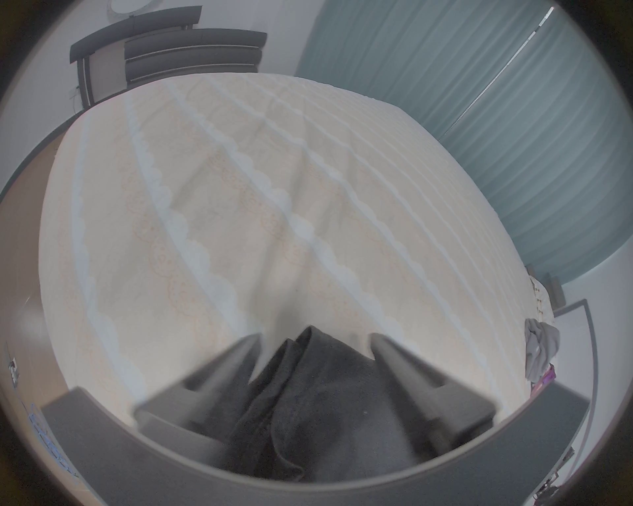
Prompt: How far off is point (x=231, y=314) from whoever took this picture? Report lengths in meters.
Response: About 0.090 meters

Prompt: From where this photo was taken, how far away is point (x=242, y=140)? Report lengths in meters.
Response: About 0.153 meters

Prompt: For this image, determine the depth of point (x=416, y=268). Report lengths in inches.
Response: About 6.6 inches

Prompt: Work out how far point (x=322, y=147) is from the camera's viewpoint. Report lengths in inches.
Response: About 7.8 inches

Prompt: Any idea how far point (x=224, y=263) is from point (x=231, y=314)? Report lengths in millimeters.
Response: About 33 millimeters

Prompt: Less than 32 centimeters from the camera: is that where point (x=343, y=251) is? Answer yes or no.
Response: Yes

